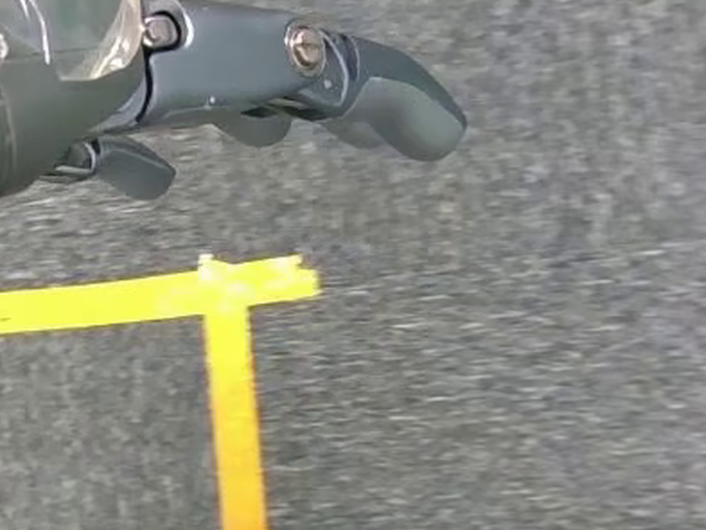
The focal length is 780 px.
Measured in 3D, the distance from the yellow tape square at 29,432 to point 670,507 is 18.7 inches.
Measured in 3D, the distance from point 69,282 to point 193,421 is 5.4 inches.
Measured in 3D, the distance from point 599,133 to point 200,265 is 12.2 inches.
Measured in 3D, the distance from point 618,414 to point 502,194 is 7.2 inches.
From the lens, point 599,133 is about 23.6 inches away.
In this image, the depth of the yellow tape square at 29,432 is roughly 21.5 inches.
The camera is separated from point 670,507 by 22.9 inches.
